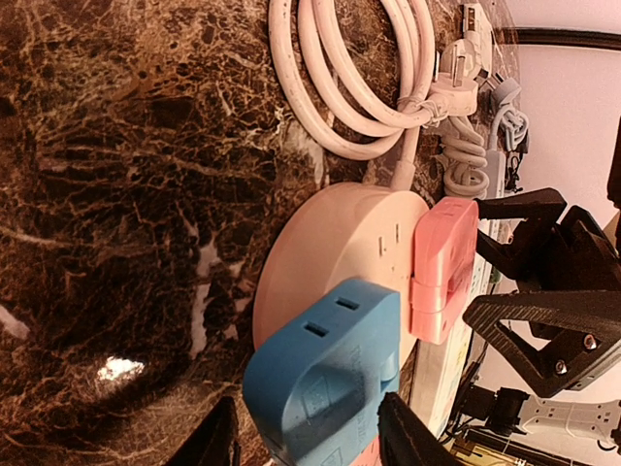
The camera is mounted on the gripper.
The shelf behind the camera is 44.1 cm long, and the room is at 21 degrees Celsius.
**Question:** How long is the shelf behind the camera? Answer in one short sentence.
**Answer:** The shelf is 44.1 cm long.

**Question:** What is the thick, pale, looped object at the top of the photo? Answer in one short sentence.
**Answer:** It is a coiled power cable.

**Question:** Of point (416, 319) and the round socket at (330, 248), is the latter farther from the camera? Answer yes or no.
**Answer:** no

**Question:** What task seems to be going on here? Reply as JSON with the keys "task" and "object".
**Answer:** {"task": "plugging in or unplugging", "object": "blue plug"}

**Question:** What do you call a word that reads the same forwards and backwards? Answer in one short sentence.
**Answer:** It is called a palindrome.

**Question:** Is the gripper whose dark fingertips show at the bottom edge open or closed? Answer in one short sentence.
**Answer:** It is open, with its fingertips apart.

